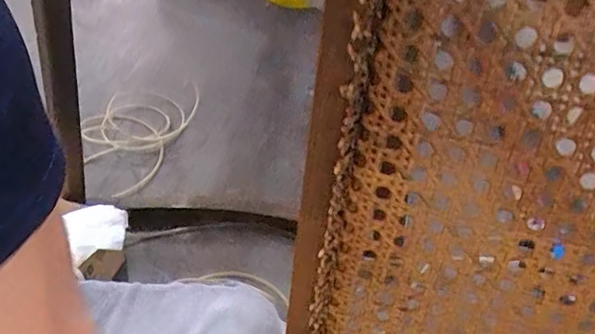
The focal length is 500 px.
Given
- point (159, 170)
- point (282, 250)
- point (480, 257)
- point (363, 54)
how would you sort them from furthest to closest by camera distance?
point (159, 170)
point (282, 250)
point (480, 257)
point (363, 54)

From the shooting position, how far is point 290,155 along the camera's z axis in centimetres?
171.0

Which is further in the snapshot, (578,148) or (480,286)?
(480,286)

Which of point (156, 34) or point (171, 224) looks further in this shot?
point (156, 34)

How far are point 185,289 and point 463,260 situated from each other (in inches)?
13.07

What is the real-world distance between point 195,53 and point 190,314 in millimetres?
1679

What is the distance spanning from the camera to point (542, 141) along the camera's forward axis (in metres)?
0.211

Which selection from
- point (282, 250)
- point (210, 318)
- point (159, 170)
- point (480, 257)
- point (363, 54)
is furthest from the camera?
point (159, 170)

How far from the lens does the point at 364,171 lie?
0.799 ft

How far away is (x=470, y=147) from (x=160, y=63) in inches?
77.55

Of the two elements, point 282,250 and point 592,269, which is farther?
point 282,250

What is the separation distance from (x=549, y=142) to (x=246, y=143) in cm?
162.4

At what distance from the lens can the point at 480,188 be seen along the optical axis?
0.231 m

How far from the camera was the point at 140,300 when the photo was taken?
0.470 metres

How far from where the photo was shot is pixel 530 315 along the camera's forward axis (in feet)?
0.848

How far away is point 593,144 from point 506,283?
0.273 ft

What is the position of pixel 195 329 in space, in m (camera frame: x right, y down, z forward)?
(-0.093, 0.150, 0.460)

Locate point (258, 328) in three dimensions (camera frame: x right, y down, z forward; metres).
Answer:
(-0.039, 0.161, 0.499)

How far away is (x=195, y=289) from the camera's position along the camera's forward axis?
0.511 m

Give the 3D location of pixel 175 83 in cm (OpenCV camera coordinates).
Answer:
(-46.2, -31.8, 189.1)

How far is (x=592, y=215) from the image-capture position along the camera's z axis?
221mm

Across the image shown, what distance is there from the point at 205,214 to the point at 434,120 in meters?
1.047

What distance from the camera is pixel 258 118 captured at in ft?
5.924
